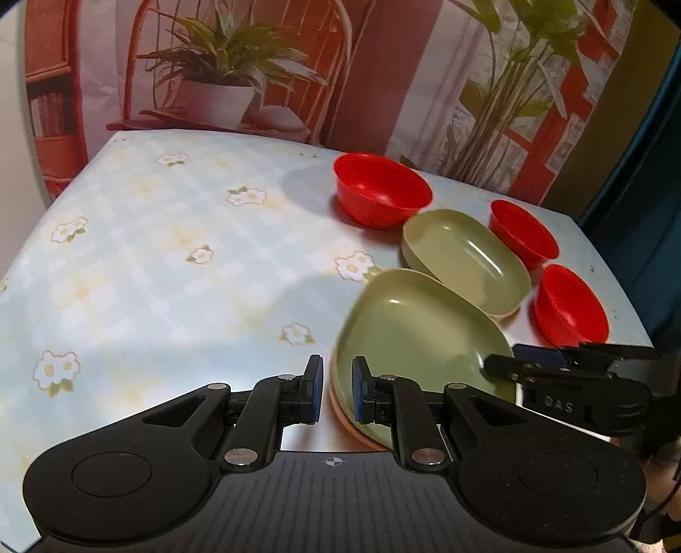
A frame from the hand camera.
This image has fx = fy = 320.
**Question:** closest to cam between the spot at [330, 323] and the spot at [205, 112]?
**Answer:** the spot at [330, 323]

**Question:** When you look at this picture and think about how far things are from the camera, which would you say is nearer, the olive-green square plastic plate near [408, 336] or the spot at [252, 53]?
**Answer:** the olive-green square plastic plate near [408, 336]

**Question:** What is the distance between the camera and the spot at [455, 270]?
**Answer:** 338 mm

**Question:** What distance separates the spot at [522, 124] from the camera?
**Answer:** 487 mm

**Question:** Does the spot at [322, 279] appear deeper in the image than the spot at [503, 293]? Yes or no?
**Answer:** no

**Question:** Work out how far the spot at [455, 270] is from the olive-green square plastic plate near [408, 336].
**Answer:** 138 mm

